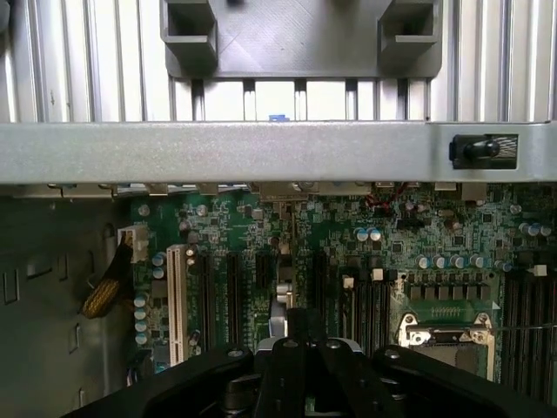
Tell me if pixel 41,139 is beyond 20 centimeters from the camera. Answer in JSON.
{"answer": false}
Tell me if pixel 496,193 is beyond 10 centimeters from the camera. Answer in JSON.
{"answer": true}
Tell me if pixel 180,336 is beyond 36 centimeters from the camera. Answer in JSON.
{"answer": false}
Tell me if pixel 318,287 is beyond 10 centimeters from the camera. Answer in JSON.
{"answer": true}
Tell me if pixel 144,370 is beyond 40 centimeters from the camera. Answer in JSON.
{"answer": false}
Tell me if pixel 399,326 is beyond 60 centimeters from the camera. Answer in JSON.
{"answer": false}
